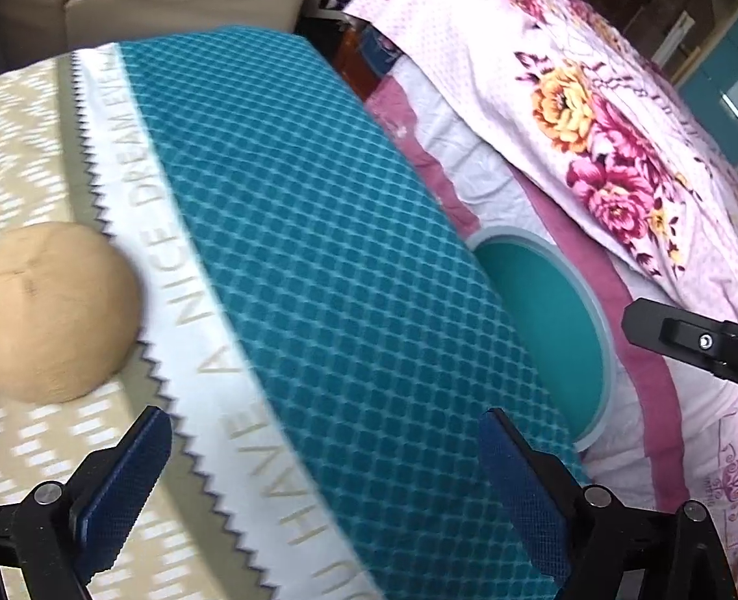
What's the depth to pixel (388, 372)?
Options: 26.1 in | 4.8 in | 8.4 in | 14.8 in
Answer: 8.4 in
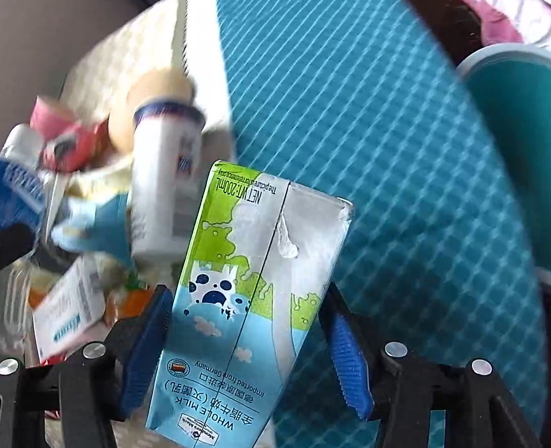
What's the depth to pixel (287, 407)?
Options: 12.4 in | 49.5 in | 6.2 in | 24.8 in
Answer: 6.2 in
